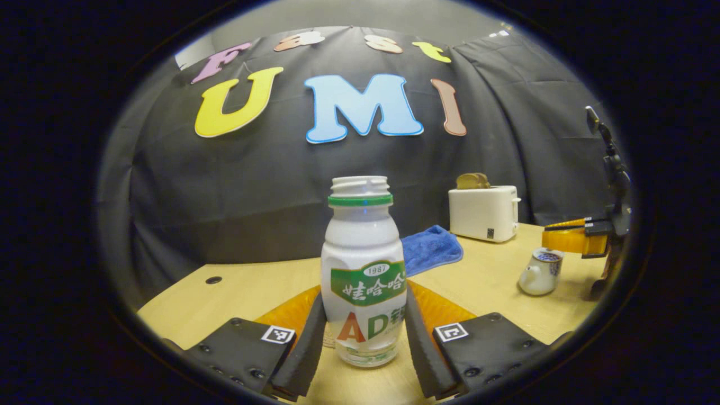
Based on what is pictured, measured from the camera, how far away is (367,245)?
0.093 meters

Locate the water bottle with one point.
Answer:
(363, 270)

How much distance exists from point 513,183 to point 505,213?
466 mm

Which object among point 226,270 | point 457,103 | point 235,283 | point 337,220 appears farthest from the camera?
point 457,103

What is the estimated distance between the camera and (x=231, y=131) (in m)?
0.413

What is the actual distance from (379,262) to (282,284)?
379 mm

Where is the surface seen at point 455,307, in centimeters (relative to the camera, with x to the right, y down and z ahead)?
(5.9, 7.4, 8.5)

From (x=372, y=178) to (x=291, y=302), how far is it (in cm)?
10.7

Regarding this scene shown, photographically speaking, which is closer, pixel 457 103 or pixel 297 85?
pixel 297 85

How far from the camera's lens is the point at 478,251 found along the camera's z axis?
1.260 feet

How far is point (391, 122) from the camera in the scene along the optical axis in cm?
50.2

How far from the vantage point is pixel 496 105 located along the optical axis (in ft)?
1.905

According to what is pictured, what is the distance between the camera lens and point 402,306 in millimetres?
102

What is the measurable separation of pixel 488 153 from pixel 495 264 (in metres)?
0.558

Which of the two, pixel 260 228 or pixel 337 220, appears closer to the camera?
pixel 337 220

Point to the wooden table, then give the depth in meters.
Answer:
[489, 280], 0.251 meters

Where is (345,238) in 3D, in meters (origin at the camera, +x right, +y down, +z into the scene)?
(-0.009, 0.020, 0.095)

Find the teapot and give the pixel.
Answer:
[540, 273]

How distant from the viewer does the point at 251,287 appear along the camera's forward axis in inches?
13.19

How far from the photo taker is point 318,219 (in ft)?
1.596
